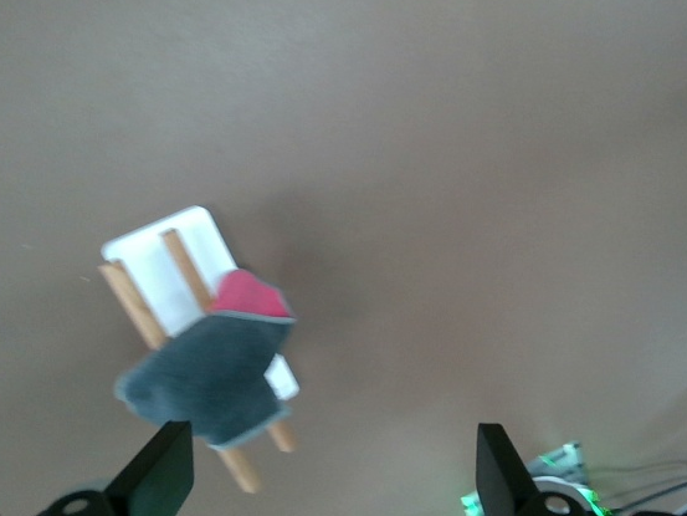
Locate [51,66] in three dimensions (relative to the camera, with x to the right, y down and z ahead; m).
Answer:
(-0.260, -0.171, 0.436)

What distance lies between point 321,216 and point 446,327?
0.703 feet

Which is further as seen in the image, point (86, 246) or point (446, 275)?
point (446, 275)

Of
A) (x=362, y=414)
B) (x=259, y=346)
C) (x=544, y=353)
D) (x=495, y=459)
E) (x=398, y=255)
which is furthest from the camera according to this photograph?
(x=544, y=353)

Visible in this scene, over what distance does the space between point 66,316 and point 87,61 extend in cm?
24.4

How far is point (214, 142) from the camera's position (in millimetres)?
483

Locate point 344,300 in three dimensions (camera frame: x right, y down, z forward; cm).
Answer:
(0.2, 4.8, 55.7)

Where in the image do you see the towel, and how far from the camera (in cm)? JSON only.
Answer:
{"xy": [209, 379], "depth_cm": 39.1}

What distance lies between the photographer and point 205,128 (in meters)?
0.478

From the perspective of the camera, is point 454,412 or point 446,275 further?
point 454,412

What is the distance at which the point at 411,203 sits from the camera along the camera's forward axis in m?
0.548

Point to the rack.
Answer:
[159,261]

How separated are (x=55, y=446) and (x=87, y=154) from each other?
0.305m

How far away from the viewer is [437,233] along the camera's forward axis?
0.565 m

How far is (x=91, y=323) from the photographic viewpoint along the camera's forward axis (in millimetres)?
496

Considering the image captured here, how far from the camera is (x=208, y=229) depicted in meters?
0.496

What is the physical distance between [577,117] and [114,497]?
2.021 ft

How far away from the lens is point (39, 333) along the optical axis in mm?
487

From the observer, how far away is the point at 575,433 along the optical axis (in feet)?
2.283
